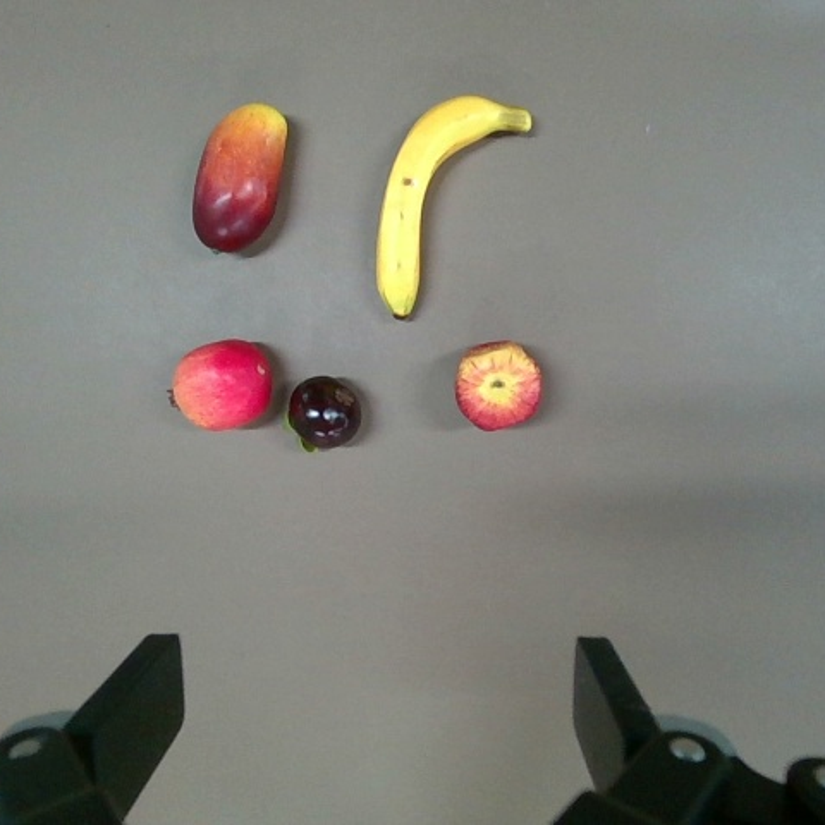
Q: how wide is the apple near (501, 373), more than 9.1 centimeters?
A: no
Q: What depth would a depth sensor at the camera report for the smooth red fruit near (236, 189)?
A: Looks like 52.0 centimeters.
Q: How much does the smooth red fruit near (236, 189) measure along its longest side?
A: Somewhere around 11.6 centimeters.
Q: Please work out how wide the smooth red fruit near (236, 189) is.
A: 6.2 centimeters
